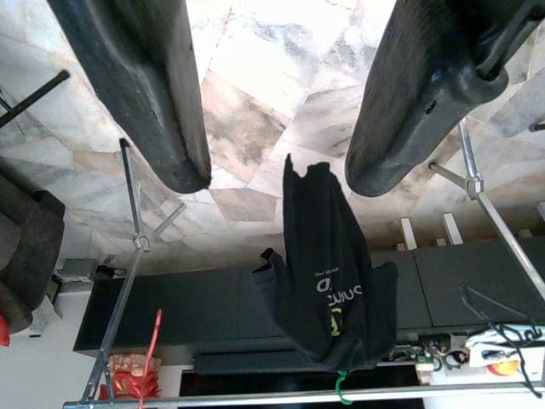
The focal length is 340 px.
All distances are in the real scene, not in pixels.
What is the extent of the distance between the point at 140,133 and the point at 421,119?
56mm

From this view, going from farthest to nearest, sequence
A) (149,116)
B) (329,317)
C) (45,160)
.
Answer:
1. (45,160)
2. (329,317)
3. (149,116)

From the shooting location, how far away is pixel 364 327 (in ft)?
2.561

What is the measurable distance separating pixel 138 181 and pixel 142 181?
0.016 meters

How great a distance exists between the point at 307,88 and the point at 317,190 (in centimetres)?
32.3

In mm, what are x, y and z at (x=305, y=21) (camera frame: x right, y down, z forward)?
(80, -477, 846)

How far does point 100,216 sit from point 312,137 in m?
1.059

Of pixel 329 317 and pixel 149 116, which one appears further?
pixel 329 317

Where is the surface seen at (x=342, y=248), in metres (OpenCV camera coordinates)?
(0.179, 0.094, 0.873)

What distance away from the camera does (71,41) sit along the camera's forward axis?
0.061m

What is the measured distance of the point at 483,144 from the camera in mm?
1184

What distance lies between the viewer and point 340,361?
708 millimetres

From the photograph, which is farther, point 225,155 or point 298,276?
point 225,155

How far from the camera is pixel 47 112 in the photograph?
3.534ft

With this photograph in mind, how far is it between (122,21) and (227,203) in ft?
4.707

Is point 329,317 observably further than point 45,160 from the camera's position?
No

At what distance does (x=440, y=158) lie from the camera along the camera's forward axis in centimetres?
124.5

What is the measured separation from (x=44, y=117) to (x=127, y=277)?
23.14 inches

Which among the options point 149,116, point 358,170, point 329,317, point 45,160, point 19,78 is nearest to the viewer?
point 149,116

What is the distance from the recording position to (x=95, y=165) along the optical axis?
1.283 meters

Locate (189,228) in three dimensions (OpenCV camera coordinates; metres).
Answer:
(-0.408, 0.082, 1.656)

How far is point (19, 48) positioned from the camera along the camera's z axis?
3.009ft

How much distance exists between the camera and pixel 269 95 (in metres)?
1.021
